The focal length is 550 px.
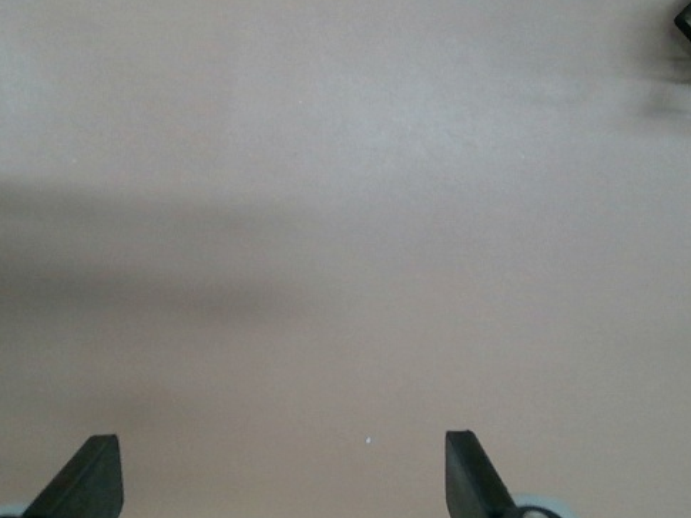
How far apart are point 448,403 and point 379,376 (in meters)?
0.085

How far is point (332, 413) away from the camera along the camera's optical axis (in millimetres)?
627

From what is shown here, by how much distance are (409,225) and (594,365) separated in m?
0.265

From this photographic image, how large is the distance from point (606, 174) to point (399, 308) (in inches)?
10.26

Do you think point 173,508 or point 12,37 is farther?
point 173,508

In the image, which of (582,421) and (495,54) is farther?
(582,421)

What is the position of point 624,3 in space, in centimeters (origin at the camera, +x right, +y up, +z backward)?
(28.2, 25.8, -55.5)

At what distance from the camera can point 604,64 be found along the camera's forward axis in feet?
1.859

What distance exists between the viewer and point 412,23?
0.549m

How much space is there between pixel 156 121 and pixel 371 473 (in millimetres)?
457

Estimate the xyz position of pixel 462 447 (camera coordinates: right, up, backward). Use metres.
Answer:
(0.029, -0.047, -0.140)

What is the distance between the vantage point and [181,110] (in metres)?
0.553

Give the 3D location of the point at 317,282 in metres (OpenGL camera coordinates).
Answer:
(-0.031, -0.025, -0.596)

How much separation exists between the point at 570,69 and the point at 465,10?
124 mm

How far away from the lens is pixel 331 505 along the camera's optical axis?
2.131 ft

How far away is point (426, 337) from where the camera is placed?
0.615 m

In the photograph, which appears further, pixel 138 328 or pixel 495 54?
pixel 138 328

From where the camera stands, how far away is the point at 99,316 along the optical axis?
59.1 centimetres

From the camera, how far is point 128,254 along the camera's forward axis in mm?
579

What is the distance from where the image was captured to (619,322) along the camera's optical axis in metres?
0.623

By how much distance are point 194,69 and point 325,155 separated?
6.27 inches
